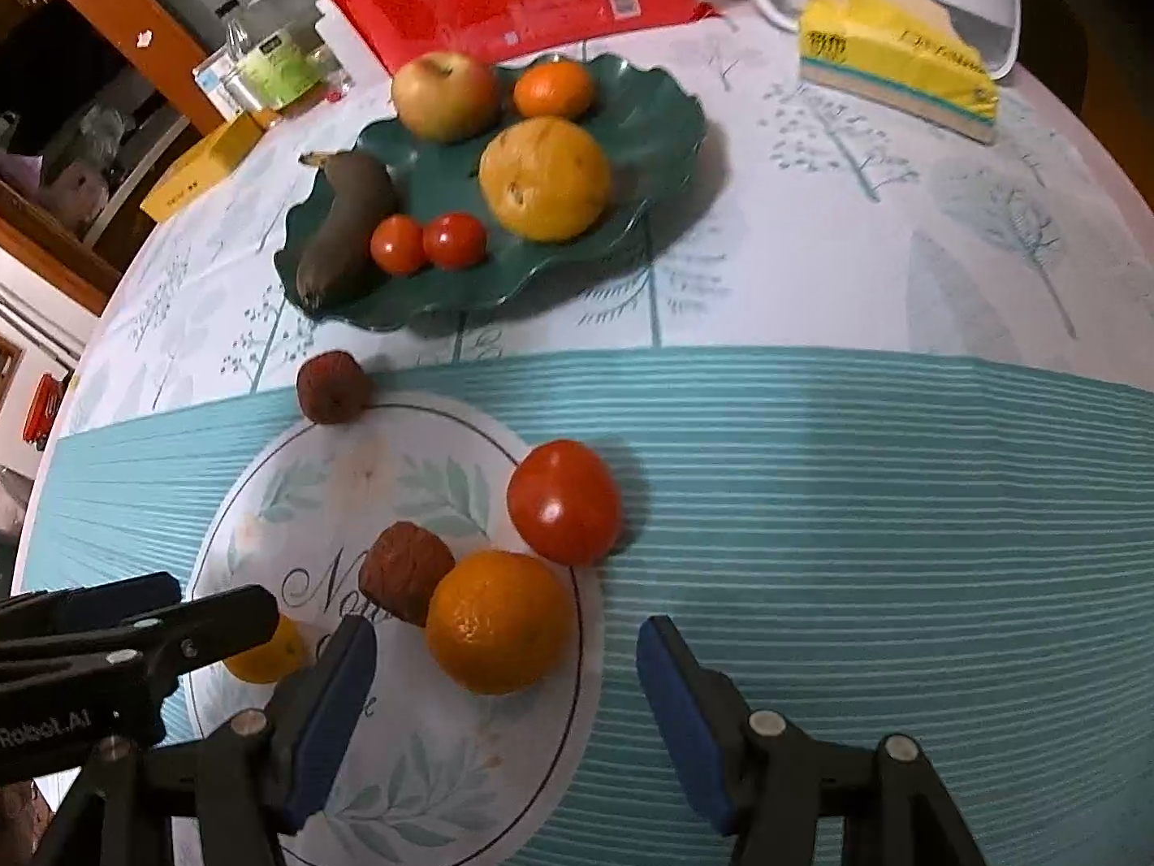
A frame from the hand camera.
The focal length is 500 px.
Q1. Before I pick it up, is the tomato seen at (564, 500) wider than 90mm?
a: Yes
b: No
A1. b

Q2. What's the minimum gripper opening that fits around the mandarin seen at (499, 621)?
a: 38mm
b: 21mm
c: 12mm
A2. a

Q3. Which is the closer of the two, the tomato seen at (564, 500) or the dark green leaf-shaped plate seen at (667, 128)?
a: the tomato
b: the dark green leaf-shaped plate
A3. a

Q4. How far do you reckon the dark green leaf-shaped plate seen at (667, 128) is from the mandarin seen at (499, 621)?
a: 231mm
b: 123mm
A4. a

